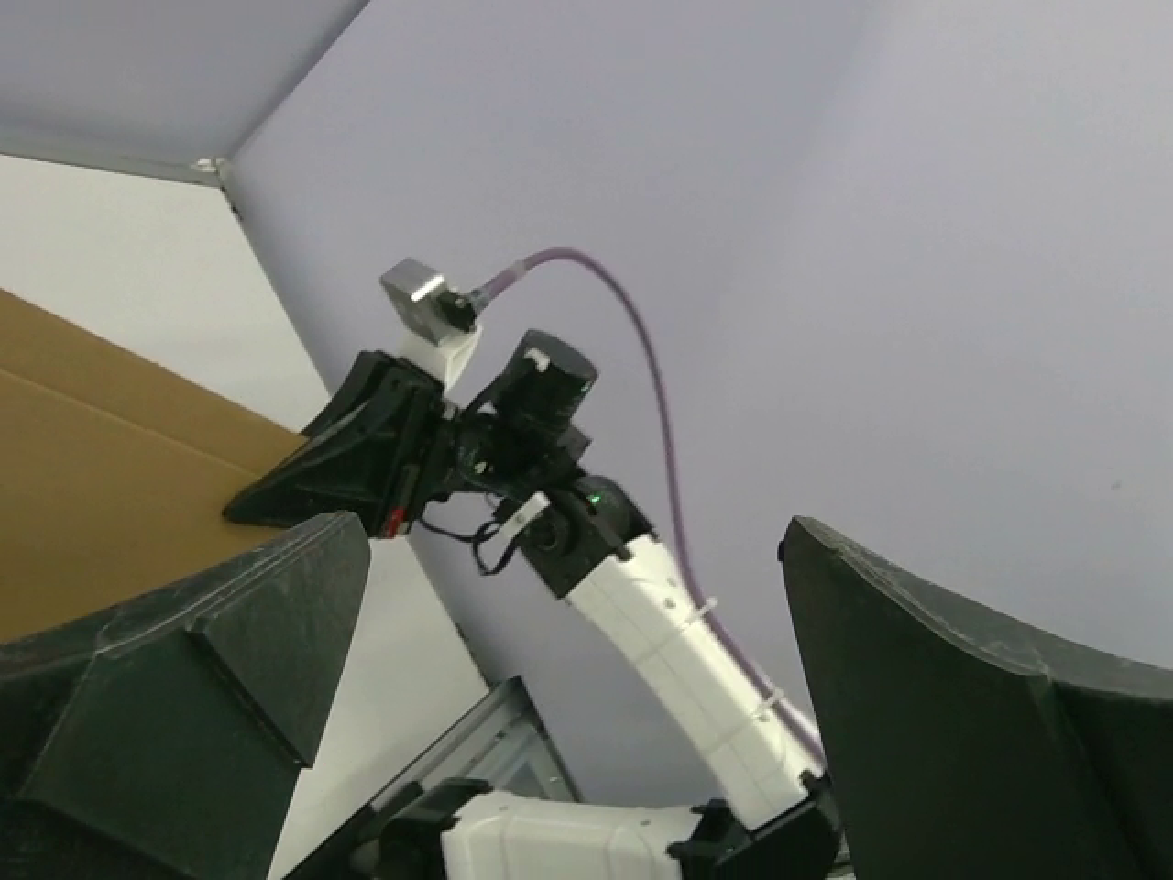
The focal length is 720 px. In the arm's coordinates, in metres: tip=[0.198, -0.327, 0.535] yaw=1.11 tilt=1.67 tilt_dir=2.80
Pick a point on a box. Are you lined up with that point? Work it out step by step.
Box: at (92, 475)
Spot straight below the gripper: left of the picture
Offset right in the picture ≈ -0.055 m (measured in the arm's xy plane; from this camera angle, the point appears right of the landing spot)
Offset up in the picture ≈ 0.126 m
Picture right, in the arm's axes = (cos(yaw), sin(yaw)) = (cos(1.11), sin(1.11)) = (0.445, 0.896)
Picture up, in the arm's axes = (-sin(yaw), cos(yaw)) = (-0.896, 0.445)
Move = offset right × picture right + offset up × picture up = -0.055 × (0.445, 0.896) + 0.126 × (-0.896, 0.445) = (-0.137, 0.007) m
Target = tip + move = (0.198, -0.327) + (-0.137, 0.007) = (0.061, -0.320) m
Distance to move = √((-0.137)² + 0.007²) = 0.137 m
Lined up (within 0.02 m)? 0.137 ≥ 0.02, so no
